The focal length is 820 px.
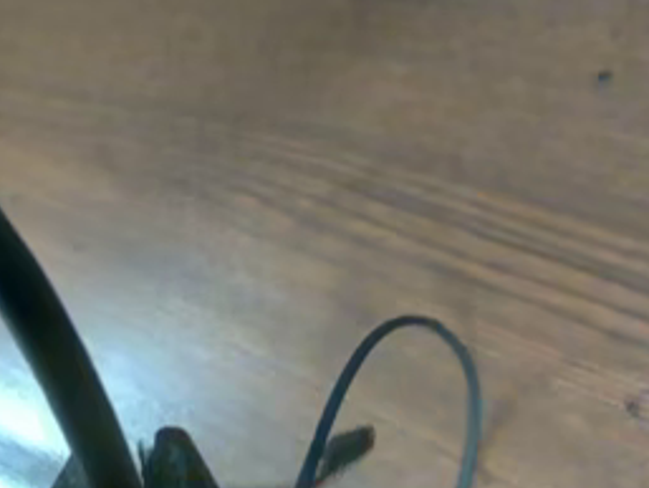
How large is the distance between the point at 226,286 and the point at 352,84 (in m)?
0.118

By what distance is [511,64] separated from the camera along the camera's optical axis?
360 mm

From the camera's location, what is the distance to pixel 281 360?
15.63 inches

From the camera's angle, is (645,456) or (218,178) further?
(218,178)

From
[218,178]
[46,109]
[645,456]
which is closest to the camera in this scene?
[645,456]

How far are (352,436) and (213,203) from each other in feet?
0.440

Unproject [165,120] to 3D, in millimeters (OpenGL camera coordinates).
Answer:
(-89, 69, -449)

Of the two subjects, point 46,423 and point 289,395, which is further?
point 46,423

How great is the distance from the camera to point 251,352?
0.405m

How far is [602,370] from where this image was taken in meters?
0.332

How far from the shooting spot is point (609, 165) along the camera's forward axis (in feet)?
1.111

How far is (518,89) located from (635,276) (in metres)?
0.086

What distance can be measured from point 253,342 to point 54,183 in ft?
0.579

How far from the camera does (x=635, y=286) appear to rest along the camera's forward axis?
330mm

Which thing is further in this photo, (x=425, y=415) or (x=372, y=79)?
(x=372, y=79)

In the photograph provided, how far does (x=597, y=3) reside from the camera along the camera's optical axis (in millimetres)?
347

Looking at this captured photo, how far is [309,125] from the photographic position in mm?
404

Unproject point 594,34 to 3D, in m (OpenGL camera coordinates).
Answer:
(0.104, 0.084, -0.346)

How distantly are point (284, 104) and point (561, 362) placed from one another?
0.172m

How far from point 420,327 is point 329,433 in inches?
2.50

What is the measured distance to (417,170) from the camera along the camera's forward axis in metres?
0.375

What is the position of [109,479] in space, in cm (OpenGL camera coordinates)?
(-2.0, -2.2, -7.5)

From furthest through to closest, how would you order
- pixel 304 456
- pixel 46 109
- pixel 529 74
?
pixel 46 109 → pixel 304 456 → pixel 529 74
